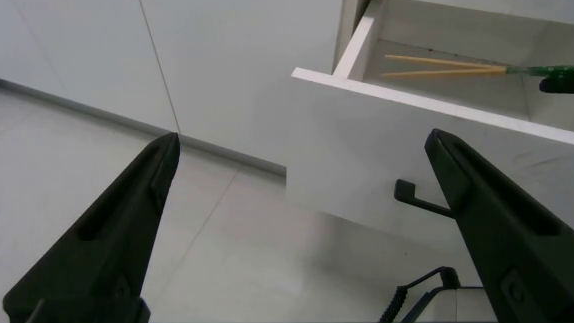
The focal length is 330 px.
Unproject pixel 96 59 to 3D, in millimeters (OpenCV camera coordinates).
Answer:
(-454, -243, 768)

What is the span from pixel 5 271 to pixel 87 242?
87.6cm

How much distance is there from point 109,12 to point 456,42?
701 millimetres

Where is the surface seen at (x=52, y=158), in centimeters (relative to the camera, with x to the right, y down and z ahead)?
(-66.3, -0.8, 90.8)

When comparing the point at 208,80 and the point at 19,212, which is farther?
the point at 19,212

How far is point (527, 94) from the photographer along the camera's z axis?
23.05 inches

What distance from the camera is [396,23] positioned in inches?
26.22

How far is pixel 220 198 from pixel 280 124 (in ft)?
0.88

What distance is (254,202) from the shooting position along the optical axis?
0.82 meters

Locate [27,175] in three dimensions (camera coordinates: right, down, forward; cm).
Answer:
(-70.4, 3.8, 87.0)

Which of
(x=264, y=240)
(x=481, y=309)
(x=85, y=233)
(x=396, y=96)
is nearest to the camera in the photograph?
(x=85, y=233)

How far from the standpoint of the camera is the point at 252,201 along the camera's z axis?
2.711 ft

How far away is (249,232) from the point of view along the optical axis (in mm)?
774

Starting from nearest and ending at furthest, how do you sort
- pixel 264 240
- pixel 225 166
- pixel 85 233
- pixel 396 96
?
1. pixel 85 233
2. pixel 396 96
3. pixel 264 240
4. pixel 225 166

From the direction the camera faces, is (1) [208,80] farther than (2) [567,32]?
Yes

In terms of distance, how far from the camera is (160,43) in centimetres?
66.2

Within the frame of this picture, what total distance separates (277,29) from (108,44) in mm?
420

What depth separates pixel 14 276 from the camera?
2.300 feet

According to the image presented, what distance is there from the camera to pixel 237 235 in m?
0.77

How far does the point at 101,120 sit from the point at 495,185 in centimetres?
111.1

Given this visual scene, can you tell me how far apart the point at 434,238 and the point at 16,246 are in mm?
883

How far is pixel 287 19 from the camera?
53.2 cm
